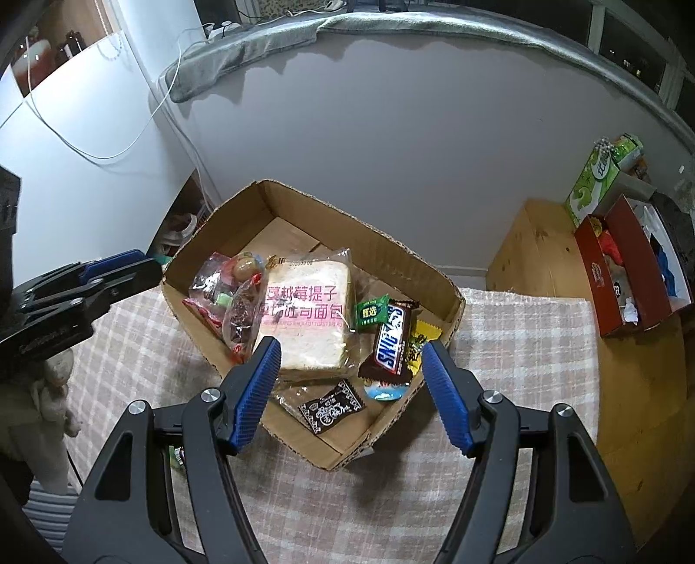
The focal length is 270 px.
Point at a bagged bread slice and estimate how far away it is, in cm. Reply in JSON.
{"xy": [307, 306], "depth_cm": 22.1}
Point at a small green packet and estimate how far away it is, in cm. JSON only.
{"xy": [370, 312], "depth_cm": 22.4}
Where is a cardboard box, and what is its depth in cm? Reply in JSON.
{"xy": [269, 218], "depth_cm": 32.1}
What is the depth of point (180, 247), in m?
0.698
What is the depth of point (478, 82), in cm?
37.8
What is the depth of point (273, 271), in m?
0.240
